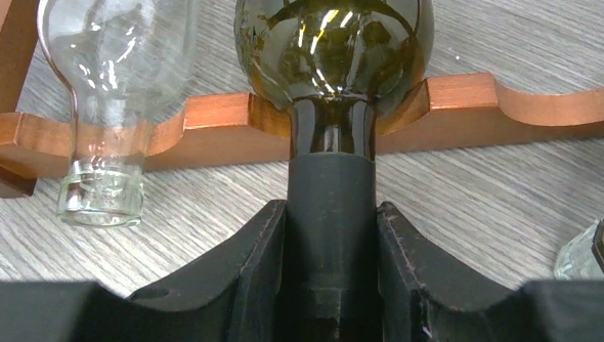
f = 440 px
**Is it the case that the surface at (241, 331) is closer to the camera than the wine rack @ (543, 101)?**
yes

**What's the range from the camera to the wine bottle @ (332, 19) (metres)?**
0.132 m

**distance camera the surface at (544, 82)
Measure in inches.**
8.1 in

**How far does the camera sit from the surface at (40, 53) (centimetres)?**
26.0 cm

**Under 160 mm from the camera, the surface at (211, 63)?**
no

